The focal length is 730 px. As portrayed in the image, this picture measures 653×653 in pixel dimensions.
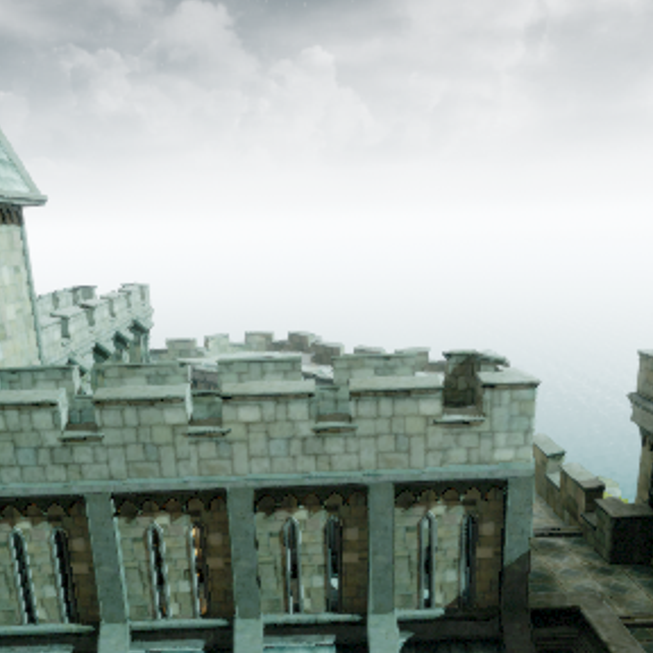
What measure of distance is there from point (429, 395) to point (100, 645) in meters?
9.62

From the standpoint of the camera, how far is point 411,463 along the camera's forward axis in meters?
16.0

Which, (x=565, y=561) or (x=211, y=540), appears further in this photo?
(x=565, y=561)

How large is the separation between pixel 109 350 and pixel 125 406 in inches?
495

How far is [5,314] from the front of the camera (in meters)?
19.8

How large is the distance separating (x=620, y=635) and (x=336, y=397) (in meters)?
8.94

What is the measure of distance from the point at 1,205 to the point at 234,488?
10.4 metres

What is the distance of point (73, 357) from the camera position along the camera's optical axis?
2433 centimetres

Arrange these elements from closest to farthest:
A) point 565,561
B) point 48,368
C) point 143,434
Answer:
point 143,434 → point 48,368 → point 565,561

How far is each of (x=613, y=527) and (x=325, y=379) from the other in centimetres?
2811

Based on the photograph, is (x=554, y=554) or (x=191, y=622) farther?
(x=554, y=554)

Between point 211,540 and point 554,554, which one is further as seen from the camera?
point 554,554

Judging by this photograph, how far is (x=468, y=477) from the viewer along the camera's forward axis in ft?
52.8

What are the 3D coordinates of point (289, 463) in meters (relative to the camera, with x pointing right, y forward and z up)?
(-0.83, 15.93, -3.17)

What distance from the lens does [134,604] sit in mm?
16437

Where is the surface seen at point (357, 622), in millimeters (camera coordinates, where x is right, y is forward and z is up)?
(755, 16570, -7223)

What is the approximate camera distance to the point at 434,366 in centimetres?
4832

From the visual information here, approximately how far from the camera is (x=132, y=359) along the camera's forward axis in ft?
113

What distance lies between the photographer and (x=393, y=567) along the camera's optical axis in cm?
1629

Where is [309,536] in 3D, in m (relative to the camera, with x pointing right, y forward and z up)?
(-0.39, 16.38, -4.99)

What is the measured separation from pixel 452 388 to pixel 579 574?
21.3 feet

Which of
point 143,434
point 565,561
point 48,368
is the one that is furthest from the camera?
point 565,561

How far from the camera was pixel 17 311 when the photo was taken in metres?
20.6
